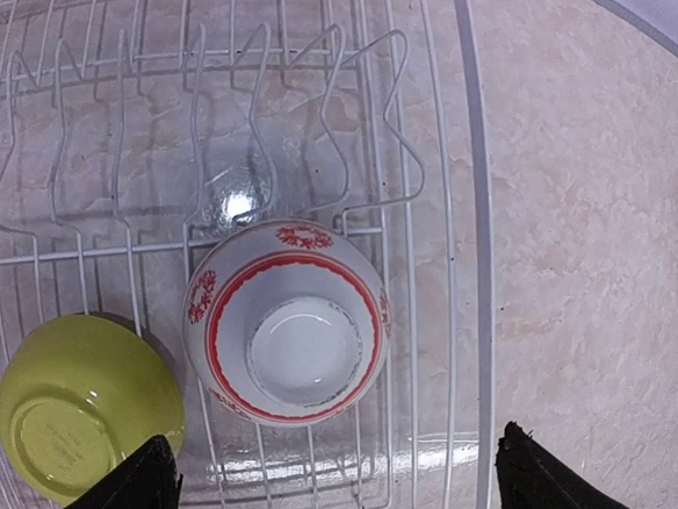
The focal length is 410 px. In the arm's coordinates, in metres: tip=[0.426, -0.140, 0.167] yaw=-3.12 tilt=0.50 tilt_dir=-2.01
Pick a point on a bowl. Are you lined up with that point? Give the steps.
Bowl: pixel (287, 324)
Spot straight below the gripper: (293, 376)
Error right in the picture ≈ -0.003 m
Error up in the picture ≈ 0.022 m
Picture right, in the arm's axes = (cos(yaw), sin(yaw)) = (cos(-3.12), sin(-3.12)) = (-1.000, -0.022)
Picture up, in the arm's axes = (-sin(yaw), cos(yaw)) = (0.022, -1.000)
Move = error right × picture right + error up × picture up = -0.003 × (-1.000, -0.022) + 0.022 × (0.022, -1.000) = (0.003, -0.022) m
New position = tip + move = (0.426, -0.140) + (0.003, -0.022) = (0.429, -0.162) m
Length of the move = √(0.003² + (-0.022)²) = 0.022 m
Lined up (within 0.02 m)? 0.022 ≥ 0.02, so no
